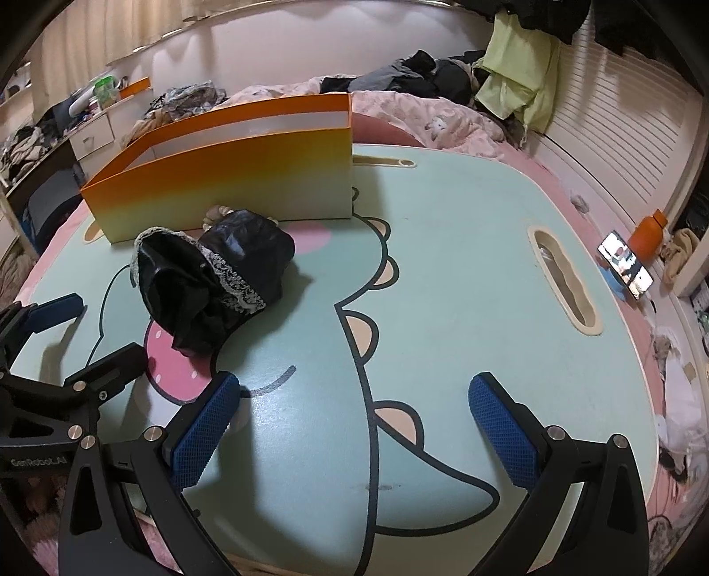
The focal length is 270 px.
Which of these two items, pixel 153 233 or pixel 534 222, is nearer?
pixel 153 233

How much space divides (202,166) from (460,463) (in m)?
0.21

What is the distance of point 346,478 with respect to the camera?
0.09 m

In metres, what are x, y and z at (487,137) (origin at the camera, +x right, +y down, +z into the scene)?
(0.347, -0.403, 0.550)

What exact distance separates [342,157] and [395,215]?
0.06 metres

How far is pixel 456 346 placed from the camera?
0.12 metres

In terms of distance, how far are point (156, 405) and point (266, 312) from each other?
0.260 feet

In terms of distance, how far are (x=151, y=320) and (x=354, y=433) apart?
0.437 ft

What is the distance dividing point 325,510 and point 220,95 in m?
1.56

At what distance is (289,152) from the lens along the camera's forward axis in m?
0.14

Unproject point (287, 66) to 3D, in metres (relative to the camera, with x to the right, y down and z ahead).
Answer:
(-0.312, -1.101, 0.942)

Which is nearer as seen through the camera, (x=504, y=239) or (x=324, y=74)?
(x=504, y=239)

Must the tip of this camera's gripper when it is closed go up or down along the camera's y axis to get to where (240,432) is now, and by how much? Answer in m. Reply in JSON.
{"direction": "down", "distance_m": 0.023}

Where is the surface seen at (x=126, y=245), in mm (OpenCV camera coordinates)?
(-203, -44, 179)

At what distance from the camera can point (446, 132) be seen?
55.3 cm

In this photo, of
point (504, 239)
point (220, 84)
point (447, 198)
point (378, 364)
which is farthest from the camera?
point (220, 84)

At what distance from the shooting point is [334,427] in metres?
0.10

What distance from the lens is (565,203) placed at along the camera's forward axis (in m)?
0.55

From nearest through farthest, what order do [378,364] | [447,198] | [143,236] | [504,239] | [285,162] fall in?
1. [143,236]
2. [378,364]
3. [285,162]
4. [504,239]
5. [447,198]

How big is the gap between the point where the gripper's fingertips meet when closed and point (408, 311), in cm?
4.0

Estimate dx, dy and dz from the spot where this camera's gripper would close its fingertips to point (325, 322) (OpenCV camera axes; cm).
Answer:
(-1.5, -2.2, 0.5)

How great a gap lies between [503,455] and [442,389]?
0.04m

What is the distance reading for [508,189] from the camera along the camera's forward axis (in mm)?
221

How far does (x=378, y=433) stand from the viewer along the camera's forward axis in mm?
100

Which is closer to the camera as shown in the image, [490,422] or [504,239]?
[490,422]

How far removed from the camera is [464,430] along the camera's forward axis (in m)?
0.10

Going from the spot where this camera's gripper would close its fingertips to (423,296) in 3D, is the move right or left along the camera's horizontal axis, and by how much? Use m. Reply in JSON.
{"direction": "right", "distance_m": 0.037}
